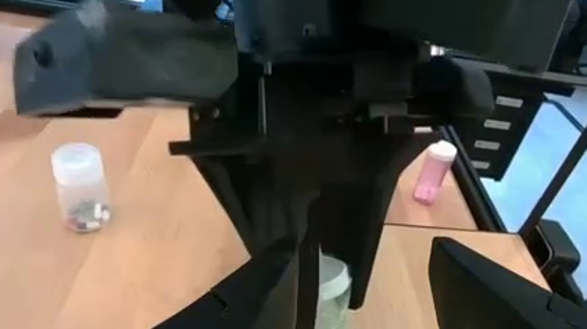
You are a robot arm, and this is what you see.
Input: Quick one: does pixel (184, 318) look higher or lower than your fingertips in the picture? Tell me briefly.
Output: Pixel (184, 318) is lower in the picture.
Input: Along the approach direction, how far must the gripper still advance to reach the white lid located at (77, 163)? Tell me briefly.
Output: Approximately 20.3 centimeters.
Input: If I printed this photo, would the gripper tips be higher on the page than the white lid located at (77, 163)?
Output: No.
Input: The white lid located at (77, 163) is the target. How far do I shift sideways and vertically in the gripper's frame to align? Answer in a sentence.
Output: To line the gripper up with the white lid located at (77, 163) in its own frame, it should move 18.4 centimeters left and 3.6 centimeters down.
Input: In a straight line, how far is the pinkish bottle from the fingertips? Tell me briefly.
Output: 34.1 centimeters in a straight line.
